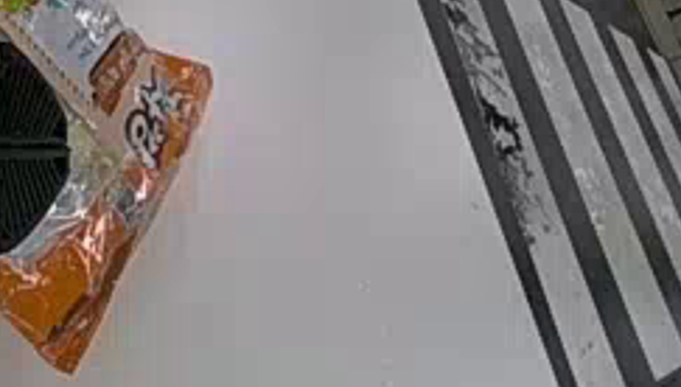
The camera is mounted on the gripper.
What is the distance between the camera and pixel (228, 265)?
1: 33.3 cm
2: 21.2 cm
1
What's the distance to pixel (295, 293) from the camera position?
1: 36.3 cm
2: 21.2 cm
1
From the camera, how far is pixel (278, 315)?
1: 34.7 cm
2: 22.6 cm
1
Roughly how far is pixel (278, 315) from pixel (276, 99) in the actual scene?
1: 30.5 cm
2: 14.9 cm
2
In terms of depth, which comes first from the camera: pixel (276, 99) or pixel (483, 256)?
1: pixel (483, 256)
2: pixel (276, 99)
2
